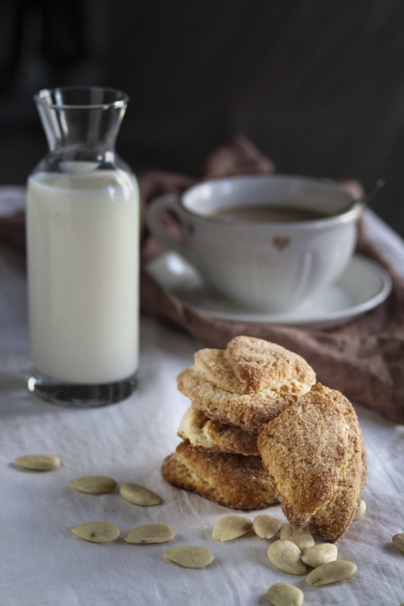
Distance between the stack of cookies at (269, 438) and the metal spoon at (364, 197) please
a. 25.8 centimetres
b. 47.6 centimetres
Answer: a.
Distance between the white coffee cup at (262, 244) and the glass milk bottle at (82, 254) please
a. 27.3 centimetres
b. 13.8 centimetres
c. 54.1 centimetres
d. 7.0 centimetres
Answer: b.
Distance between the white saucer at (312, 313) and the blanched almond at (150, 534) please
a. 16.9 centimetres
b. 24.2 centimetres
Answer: b.
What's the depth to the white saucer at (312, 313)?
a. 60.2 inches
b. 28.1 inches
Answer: b.
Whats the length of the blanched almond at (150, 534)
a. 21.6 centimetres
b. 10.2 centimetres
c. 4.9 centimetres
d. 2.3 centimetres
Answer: d.
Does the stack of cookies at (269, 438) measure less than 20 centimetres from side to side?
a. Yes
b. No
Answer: a.
